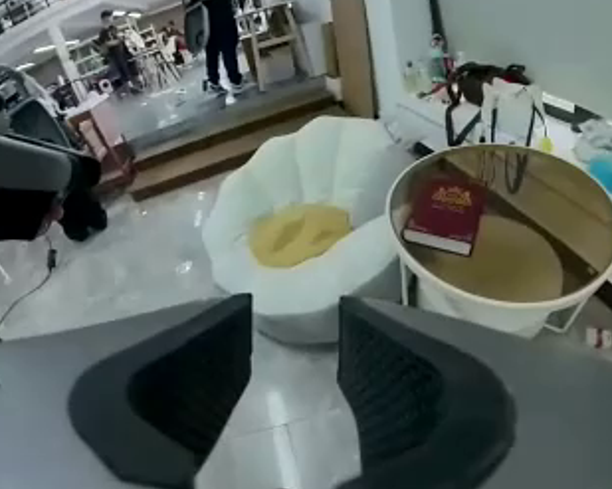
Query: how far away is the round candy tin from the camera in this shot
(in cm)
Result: not in view
Query: Where in the image can you see the book?
Result: column 444, row 216
